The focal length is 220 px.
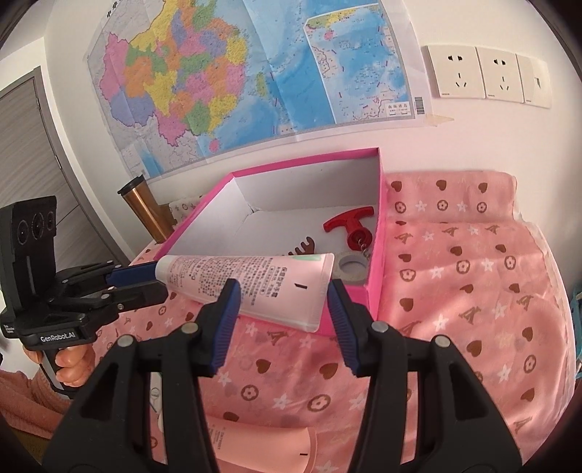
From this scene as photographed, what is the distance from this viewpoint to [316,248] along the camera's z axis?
335 millimetres

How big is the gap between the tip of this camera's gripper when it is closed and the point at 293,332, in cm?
14.6

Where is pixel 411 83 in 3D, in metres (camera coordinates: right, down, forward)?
(0.190, -0.212, 0.237)

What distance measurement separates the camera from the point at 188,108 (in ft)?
1.39

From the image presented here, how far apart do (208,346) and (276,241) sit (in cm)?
31.9

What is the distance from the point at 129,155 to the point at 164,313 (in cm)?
61.3

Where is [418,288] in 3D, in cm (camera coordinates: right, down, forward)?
(16.2, 7.1, 22.3)

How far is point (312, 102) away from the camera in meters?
0.32

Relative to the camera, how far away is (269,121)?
37.7 cm

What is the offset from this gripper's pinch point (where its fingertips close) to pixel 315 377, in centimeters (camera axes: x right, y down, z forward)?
(3.2, 11.4, 5.9)

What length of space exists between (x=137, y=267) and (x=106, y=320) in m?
0.07

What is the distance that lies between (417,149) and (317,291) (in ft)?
1.02

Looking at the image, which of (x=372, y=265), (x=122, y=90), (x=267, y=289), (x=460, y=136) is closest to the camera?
(x=267, y=289)

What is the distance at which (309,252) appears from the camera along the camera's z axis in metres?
0.32

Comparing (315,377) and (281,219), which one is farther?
(281,219)

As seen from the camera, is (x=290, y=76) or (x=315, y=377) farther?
(x=290, y=76)

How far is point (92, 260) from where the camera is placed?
1.08 meters

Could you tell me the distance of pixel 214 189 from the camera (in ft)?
1.32

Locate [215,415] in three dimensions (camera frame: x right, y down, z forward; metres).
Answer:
(-0.075, 0.209, 0.176)

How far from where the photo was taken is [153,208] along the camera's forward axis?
1.767 feet

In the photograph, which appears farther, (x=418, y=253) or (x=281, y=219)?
(x=281, y=219)

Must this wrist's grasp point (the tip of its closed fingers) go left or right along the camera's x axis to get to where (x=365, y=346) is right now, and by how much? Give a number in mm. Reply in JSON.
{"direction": "right", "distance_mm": 29}

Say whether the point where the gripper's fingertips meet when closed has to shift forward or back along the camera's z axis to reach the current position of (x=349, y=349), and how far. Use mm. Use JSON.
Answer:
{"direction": "back", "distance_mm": 55}

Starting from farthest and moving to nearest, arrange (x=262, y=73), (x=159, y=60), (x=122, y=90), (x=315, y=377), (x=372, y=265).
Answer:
(x=122, y=90) → (x=159, y=60) → (x=262, y=73) → (x=315, y=377) → (x=372, y=265)

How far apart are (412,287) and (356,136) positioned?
0.814ft

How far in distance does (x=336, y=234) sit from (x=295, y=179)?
0.403ft

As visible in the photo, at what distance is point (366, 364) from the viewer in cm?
6.2
